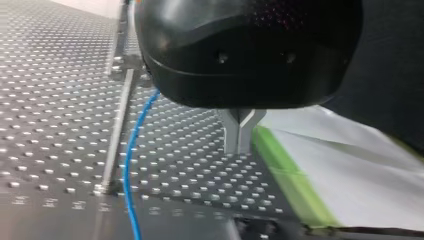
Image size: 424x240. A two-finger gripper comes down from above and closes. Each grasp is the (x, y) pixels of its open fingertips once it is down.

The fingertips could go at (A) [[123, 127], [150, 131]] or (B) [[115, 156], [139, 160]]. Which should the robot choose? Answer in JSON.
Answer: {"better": "A", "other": "blocked"}

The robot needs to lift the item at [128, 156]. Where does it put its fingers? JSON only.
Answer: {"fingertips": [[117, 146], [142, 152]]}

